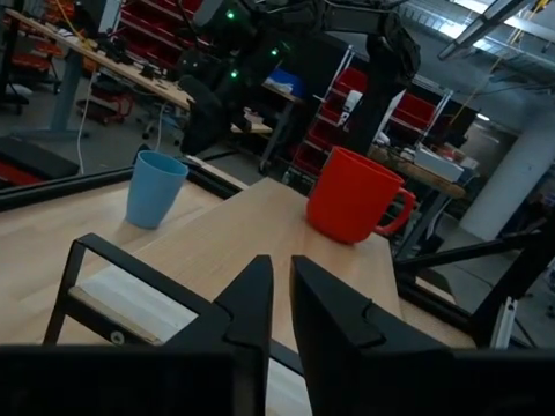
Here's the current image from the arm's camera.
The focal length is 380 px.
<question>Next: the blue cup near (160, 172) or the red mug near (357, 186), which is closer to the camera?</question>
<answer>the red mug</answer>
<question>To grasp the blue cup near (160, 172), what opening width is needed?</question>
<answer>approx. 70 millimetres</answer>
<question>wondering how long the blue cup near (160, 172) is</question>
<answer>approx. 121 millimetres</answer>
